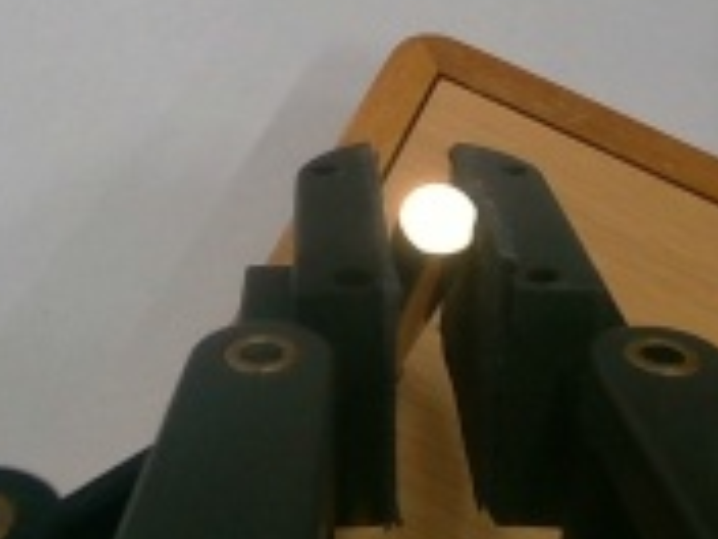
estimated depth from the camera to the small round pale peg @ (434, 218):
92 mm.
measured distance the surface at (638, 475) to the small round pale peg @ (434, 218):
38 mm.
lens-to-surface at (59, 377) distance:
127 mm.
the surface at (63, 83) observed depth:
148 mm.
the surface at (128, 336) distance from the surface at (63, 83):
47 mm.
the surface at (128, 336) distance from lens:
132 mm.
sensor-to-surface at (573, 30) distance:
192 mm.
